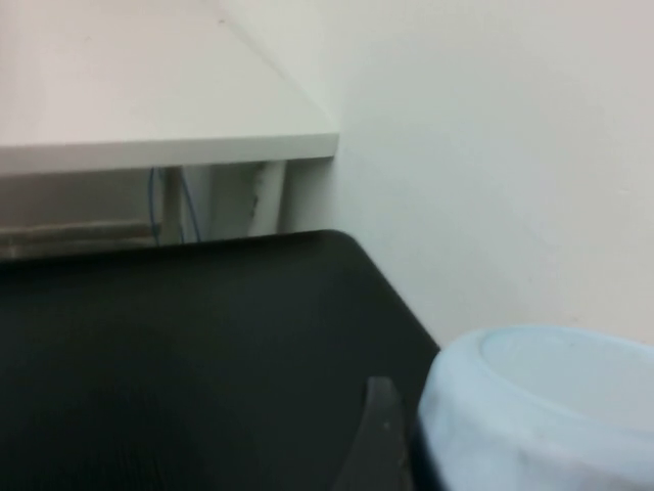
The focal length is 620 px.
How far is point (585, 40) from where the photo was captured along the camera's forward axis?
1.340ft

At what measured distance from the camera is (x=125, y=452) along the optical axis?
1.393 ft

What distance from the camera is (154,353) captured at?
50.3 centimetres

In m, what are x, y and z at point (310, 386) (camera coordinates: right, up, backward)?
(-0.007, -0.109, -0.503)

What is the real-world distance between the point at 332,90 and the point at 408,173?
174 millimetres

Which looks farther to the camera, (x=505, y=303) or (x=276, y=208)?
(x=276, y=208)

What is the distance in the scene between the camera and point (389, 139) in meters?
0.618

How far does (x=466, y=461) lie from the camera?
0.085m

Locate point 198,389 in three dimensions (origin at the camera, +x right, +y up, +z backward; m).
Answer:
(-0.093, -0.106, -0.480)

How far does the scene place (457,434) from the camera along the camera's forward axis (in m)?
0.092

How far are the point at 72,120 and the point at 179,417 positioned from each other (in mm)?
354

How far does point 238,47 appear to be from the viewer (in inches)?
35.02

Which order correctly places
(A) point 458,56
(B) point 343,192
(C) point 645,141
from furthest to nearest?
(B) point 343,192
(A) point 458,56
(C) point 645,141

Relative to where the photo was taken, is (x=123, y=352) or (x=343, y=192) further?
(x=343, y=192)

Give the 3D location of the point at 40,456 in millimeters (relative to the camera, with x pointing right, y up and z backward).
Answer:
(-184, -135, -412)

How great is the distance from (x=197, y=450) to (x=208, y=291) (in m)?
0.179

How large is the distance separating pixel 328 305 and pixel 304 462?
0.184 m

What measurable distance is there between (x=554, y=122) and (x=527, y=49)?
5.9cm

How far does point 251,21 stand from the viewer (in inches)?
35.48

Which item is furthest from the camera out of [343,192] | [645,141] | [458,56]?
[343,192]

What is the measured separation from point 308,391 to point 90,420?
16.4 cm

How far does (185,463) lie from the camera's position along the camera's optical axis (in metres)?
0.424

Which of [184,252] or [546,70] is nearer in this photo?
[546,70]
